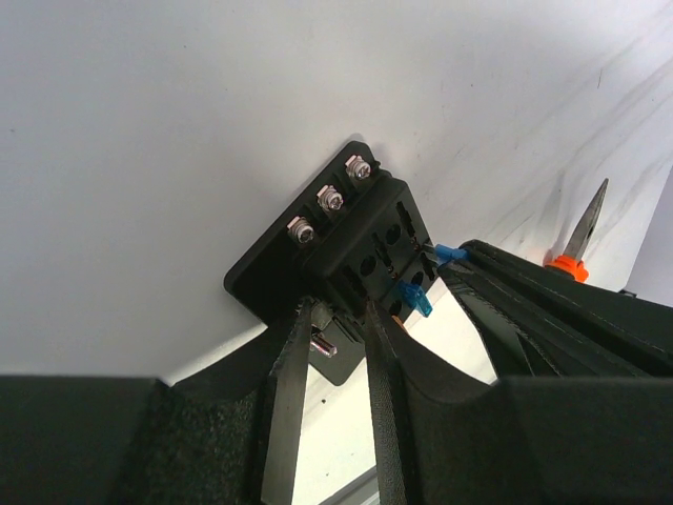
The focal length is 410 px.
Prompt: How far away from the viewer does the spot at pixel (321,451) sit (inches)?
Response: 7.9

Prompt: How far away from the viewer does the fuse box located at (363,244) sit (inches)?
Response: 5.4

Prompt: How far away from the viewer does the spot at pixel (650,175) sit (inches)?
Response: 17.2

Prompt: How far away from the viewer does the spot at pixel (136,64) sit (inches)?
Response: 3.7

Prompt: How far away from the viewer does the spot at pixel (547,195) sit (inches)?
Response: 10.7

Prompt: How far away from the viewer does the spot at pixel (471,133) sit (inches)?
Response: 7.5

